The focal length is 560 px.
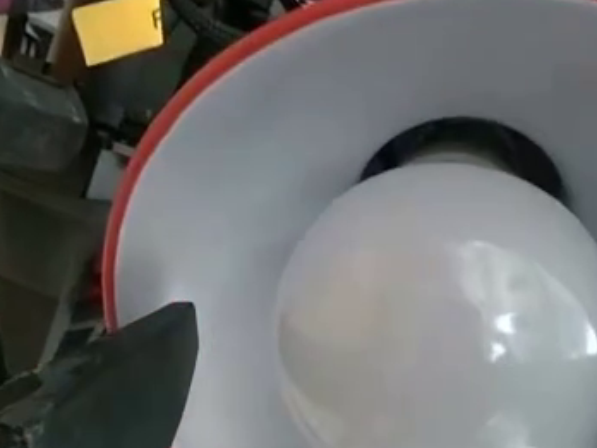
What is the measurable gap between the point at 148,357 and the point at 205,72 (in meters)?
0.05

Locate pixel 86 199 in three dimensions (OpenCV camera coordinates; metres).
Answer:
(-0.064, -0.007, 0.174)

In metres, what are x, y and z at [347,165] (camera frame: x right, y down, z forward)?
(0.011, -0.013, 0.119)

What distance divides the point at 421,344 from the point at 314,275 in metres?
0.02

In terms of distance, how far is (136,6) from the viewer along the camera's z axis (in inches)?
6.79

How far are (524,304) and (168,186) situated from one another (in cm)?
6.6

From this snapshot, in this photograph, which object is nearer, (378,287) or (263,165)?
(378,287)

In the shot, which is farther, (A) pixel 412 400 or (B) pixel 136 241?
(B) pixel 136 241

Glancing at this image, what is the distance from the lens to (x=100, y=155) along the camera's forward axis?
6.57 inches

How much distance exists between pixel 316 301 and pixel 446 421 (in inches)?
1.04

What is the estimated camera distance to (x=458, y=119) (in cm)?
10.8

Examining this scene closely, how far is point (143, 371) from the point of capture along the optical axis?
85 mm

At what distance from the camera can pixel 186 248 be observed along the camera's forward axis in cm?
11.6

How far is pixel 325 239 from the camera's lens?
0.09 metres

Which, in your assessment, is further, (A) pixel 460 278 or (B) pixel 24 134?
(B) pixel 24 134

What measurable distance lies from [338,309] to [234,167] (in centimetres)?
3.9

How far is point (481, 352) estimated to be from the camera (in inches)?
2.99

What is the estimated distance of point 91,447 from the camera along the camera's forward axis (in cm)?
7.2

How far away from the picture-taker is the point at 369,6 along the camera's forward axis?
0.253 feet

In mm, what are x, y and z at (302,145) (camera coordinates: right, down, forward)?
(1, -16, 110)

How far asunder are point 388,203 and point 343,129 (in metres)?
0.03
